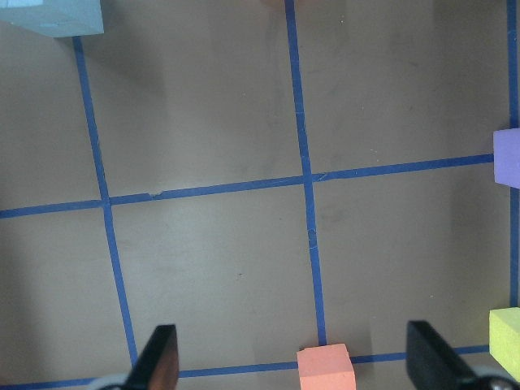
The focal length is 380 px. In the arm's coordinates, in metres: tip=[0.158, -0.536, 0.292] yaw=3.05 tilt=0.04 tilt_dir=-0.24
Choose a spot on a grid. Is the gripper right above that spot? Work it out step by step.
Grid: at (307, 178)
Going straight down, the gripper lands at: (282, 217)
Offset right in the picture ≈ 0.030 m
Offset up in the picture ≈ 0.046 m
Picture right, in the arm's axes = (cos(yaw), sin(yaw)) = (cos(3.05), sin(3.05)) = (-0.996, 0.091)
Picture up, in the arm's axes = (-sin(yaw), cos(yaw)) = (-0.091, -0.996)
Move = offset right × picture right + offset up × picture up = 0.030 × (-0.996, 0.091) + 0.046 × (-0.091, -0.996) = (-0.034, -0.043) m
New position = tip + move = (0.158, -0.536) + (-0.034, -0.043) = (0.124, -0.579) m
Distance to move = √((-0.034)² + (-0.043)²) = 0.055 m
Lined up (within 0.02 m)? 0.055 ≥ 0.02, so no
